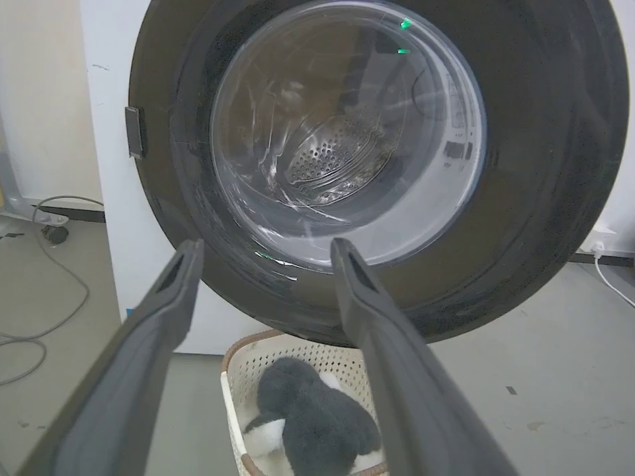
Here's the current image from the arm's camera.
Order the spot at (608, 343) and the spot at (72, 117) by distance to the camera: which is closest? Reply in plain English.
The nearer one is the spot at (72, 117).
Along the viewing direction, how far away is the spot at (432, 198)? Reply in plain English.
The spot at (432, 198) sits about 50.5 cm away.
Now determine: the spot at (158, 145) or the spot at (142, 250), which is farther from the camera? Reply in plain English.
The spot at (142, 250), by depth.
